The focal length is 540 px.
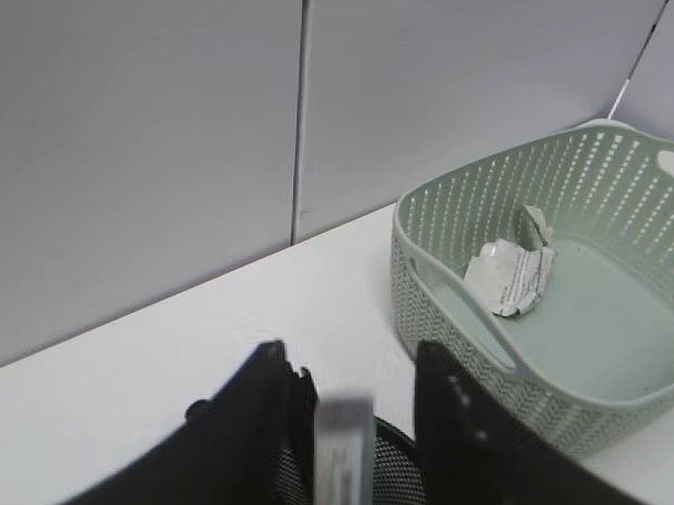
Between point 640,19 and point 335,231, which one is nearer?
point 335,231

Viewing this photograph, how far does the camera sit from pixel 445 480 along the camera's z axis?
9.2 centimetres

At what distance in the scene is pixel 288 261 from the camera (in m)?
0.367

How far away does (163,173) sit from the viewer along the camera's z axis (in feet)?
0.918

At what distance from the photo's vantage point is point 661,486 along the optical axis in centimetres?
27.6

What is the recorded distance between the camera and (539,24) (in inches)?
16.29

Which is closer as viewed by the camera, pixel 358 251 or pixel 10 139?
pixel 10 139

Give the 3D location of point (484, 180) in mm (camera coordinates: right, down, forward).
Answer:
(97, -47, 353)

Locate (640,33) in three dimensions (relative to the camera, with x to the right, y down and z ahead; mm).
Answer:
(295, -214, 521)

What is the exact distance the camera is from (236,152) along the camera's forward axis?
30.1 centimetres

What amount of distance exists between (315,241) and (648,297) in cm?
23.5

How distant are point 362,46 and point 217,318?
0.607 ft

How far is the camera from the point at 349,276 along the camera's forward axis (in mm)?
363

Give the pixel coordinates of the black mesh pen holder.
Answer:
[396,473]

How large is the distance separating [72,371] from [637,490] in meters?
0.299

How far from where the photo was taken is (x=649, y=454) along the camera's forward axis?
11.32 inches

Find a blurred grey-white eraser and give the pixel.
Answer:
[345, 454]

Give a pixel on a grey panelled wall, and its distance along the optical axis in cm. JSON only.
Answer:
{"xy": [153, 159], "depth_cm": 27.2}

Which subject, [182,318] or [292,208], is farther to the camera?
[292,208]

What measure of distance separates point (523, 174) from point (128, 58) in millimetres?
260
